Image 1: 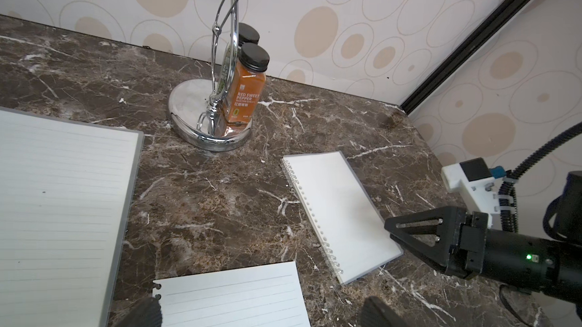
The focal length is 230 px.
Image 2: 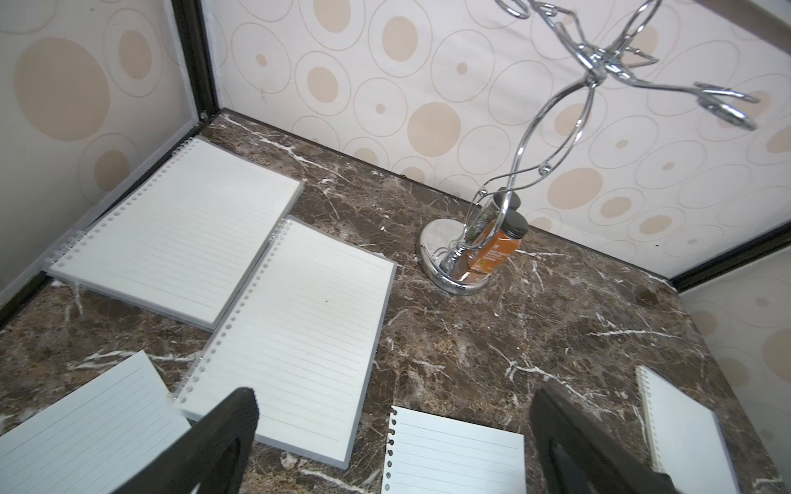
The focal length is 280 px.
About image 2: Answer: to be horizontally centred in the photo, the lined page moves right.
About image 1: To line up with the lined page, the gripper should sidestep left.
